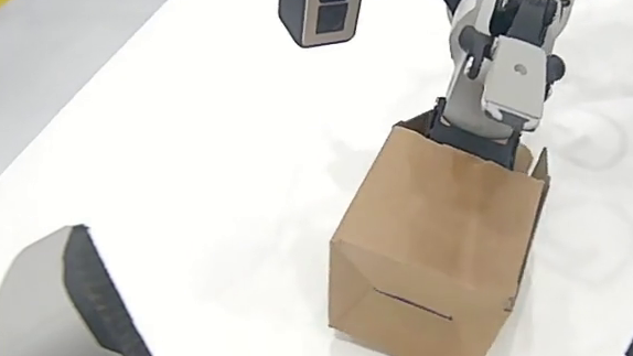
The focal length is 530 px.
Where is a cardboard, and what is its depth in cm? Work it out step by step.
Position in the image: (429, 248)
Endpoints: (345, 215), (522, 272)
Size in pixels = sqrt((522 - 345)**2 + (272 - 215)**2) = 186 px
True size ~ 8.0 cm
Distance = focal length * true size / size in pixels = 530 * 8.0 / 186 = 22.8 cm
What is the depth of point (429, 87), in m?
0.440
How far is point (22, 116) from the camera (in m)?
1.469
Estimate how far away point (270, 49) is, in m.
0.482
